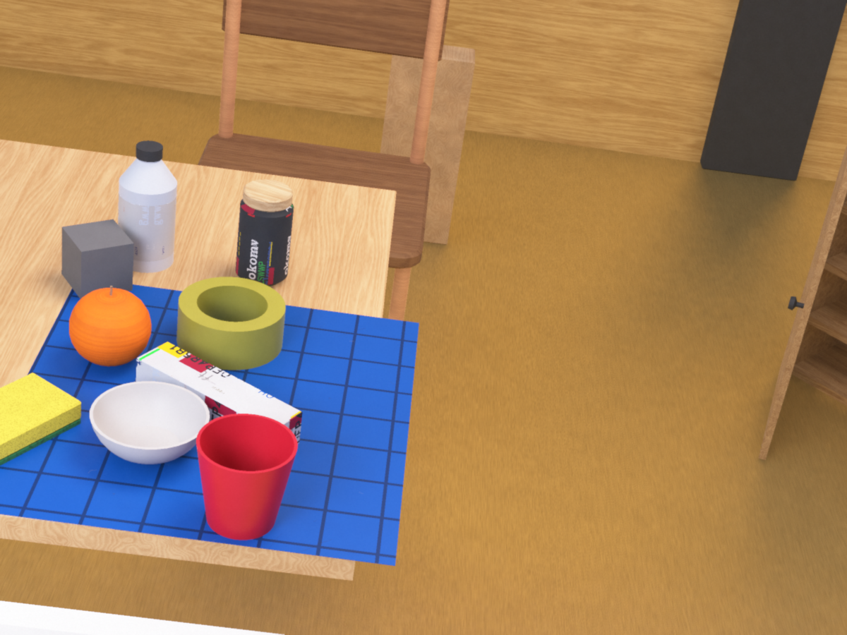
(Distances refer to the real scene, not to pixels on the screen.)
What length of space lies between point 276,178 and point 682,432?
1365 millimetres

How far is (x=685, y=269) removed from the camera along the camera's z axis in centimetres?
367.4

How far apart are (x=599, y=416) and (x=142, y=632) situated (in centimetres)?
219.2

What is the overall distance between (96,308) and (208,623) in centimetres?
102.4

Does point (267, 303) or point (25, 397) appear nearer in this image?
point (25, 397)

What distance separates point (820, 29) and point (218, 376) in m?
2.954

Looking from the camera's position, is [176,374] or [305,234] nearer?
[176,374]

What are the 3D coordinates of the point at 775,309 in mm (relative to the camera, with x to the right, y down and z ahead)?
(847, -20, 3553)

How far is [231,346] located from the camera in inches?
60.78

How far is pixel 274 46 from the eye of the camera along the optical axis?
13.603 ft

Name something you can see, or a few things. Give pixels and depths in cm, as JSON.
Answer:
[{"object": "bottle", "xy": [149, 208], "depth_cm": 166.9}]

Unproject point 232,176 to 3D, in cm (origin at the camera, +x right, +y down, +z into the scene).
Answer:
(-25.3, -18.8, 195.7)

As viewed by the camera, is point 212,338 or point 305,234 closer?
point 212,338

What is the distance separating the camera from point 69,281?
1664 mm

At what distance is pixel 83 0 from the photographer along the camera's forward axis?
13.465 feet

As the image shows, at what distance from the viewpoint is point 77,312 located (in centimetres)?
150.2

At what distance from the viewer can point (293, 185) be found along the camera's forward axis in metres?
1.955

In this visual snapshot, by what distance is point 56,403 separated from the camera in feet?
4.668
